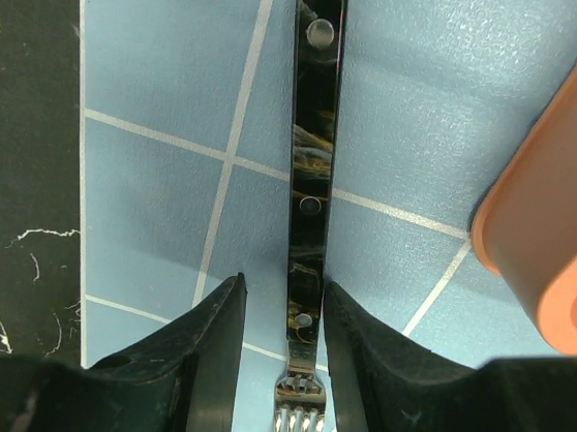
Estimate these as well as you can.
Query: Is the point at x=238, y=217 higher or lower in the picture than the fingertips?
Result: Higher.
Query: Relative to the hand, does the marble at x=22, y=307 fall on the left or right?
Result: Left.
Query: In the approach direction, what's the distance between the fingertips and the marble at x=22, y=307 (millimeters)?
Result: 9 mm.
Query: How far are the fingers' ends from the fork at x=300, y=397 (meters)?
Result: 0.063 m.
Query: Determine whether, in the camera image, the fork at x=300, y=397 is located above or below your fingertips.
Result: Below.
